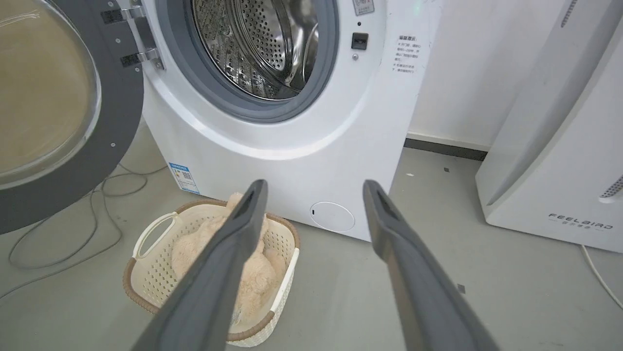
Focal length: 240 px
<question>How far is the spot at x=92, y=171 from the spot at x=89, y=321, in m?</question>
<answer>0.334 m</answer>
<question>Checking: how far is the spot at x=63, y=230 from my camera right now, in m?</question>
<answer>0.678 m</answer>
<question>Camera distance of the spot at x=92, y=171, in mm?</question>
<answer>452 mm</answer>
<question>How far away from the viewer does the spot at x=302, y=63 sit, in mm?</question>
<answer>777 mm</answer>
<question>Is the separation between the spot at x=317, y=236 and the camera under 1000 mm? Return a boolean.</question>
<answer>true</answer>
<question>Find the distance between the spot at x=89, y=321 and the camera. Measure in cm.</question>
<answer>49.1 cm</answer>
